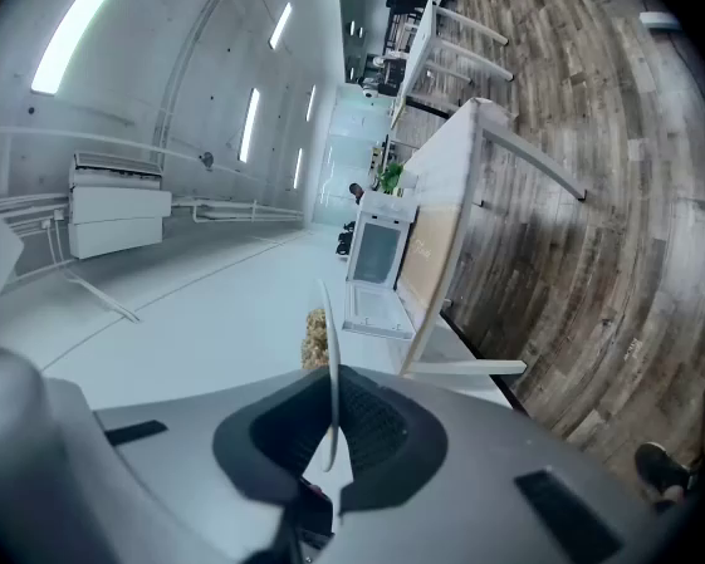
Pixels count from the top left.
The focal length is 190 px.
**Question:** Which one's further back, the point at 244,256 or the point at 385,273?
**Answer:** point at 244,256

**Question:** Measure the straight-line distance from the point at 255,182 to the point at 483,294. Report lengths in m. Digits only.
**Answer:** 5.07

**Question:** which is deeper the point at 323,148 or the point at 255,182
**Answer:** point at 323,148

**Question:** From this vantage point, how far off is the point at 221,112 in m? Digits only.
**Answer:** 2.13

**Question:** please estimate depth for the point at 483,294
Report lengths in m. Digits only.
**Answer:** 1.25

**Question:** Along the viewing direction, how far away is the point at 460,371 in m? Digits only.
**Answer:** 0.75

